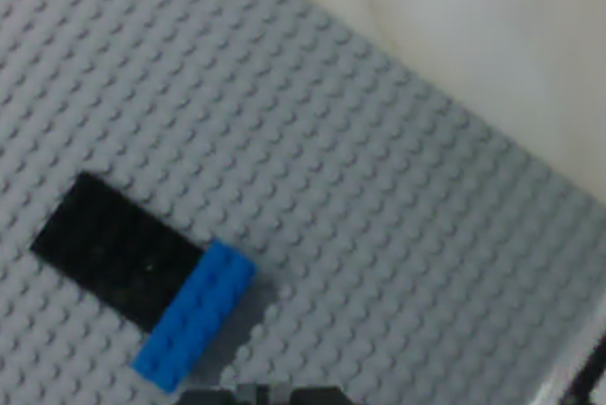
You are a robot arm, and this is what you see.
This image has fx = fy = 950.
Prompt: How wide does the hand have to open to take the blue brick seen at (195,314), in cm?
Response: 1.7 centimeters

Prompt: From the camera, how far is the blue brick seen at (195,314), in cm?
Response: 30.5 centimeters

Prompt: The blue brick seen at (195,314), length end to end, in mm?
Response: 49 millimeters

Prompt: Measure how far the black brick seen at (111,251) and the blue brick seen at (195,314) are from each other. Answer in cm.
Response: 3.4 centimeters

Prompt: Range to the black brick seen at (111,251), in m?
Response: 0.309 meters

